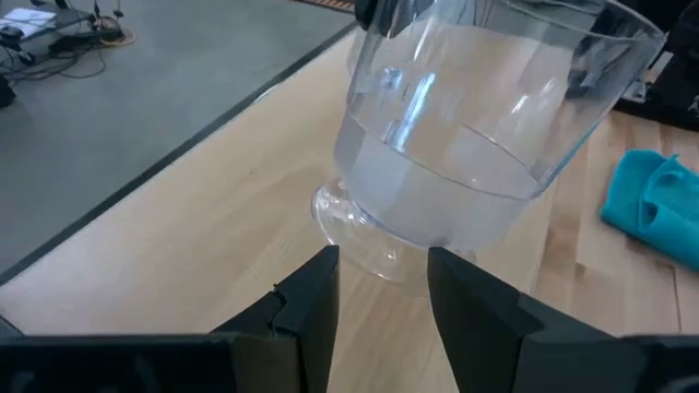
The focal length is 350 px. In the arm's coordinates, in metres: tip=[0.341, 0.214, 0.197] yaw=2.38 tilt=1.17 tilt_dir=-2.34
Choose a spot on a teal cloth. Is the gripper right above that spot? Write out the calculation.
Teal cloth: pixel (651, 205)
Going straight down, the gripper lands at: (376, 327)
Error right in the image ≈ 0.305 m
Error up in the image ≈ 0.198 m
Image right, in the arm's axes = (cos(yaw), sin(yaw)) = (cos(2.38), sin(2.38)) = (-0.724, 0.690)
Image up, in the arm's axes = (-sin(yaw), cos(yaw)) = (-0.690, -0.724)
Move = error right × image right + error up × image up = 0.305 × (-0.724, 0.690) + 0.198 × (-0.690, -0.724) = (-0.357, 0.067) m
Goal = tip + move = (0.341, 0.214) + (-0.357, 0.067) = (-0.016, 0.281) m
Distance to move = √((-0.357)² + 0.067²) = 0.363 m
Lined up (within 0.02 m)? 0.363 ≥ 0.02, so no
